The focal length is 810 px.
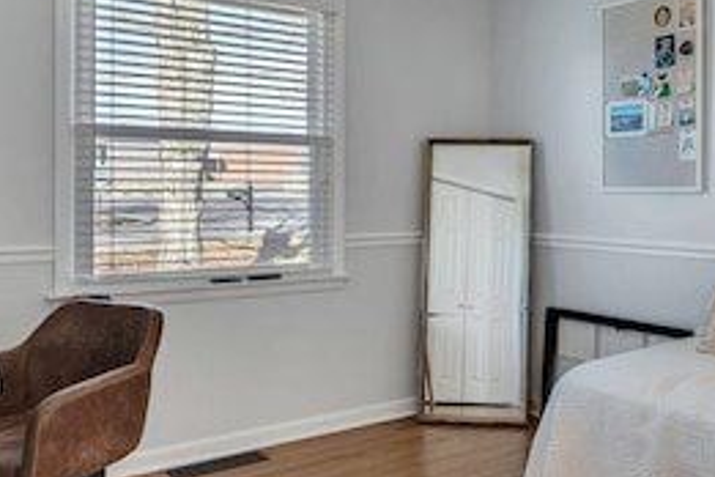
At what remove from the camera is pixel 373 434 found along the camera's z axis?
4.07 m

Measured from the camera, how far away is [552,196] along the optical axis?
162 inches

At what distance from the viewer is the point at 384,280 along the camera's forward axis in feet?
14.0

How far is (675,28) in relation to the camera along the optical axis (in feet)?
11.0

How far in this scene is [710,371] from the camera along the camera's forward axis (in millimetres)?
2399

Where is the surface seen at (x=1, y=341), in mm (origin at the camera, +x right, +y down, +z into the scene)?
(-1299, 375, 3451)

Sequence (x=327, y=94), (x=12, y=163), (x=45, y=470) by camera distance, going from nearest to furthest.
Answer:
(x=45, y=470) < (x=12, y=163) < (x=327, y=94)

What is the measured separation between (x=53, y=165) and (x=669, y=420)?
255cm

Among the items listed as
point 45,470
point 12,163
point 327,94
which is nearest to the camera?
point 45,470

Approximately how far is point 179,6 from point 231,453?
6.48ft

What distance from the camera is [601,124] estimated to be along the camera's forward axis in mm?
3779

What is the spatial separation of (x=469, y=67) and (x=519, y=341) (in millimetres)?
1530

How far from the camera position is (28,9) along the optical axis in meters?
3.43

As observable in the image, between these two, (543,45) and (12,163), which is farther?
(543,45)

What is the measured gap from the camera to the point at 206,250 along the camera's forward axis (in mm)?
3823

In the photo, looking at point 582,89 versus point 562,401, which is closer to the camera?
point 562,401

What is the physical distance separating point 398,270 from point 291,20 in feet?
4.47

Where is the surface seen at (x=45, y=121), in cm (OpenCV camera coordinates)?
(-118, -47, 348)

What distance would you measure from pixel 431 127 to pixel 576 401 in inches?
86.4

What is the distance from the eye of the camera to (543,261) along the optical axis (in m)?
4.19

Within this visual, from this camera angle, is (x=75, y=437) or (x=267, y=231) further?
(x=267, y=231)

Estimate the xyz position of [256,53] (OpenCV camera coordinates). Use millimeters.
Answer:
(-438, -863, 3891)

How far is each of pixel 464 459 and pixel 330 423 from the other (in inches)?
30.5
